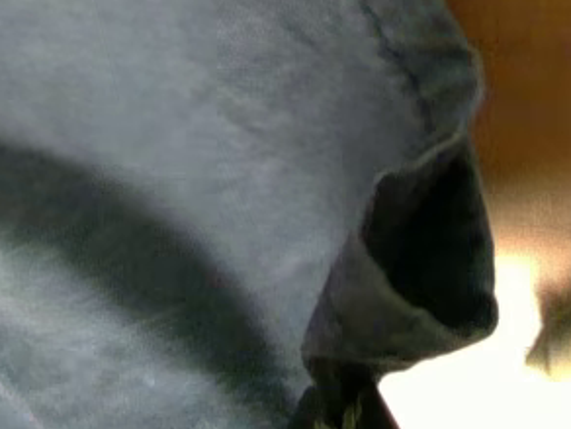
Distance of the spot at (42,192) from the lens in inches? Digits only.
5.5
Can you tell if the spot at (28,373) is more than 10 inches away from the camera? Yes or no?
no
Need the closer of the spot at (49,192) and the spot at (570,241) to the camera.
spot at (570,241)
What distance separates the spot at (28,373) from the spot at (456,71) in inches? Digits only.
5.0
